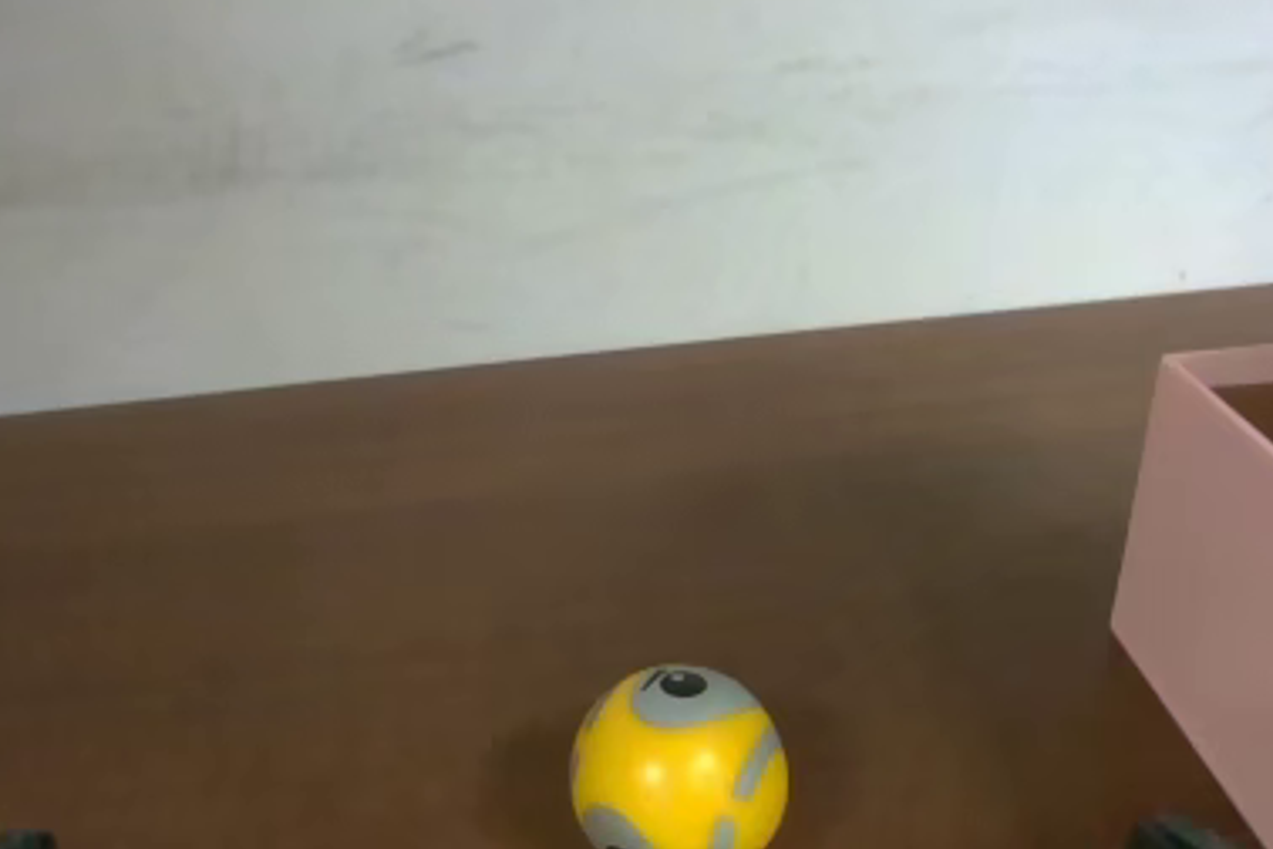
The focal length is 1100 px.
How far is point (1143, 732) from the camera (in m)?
0.332
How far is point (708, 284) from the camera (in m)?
0.610
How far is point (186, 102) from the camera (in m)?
0.546
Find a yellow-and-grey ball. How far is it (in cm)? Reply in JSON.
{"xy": [678, 759], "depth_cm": 26.8}
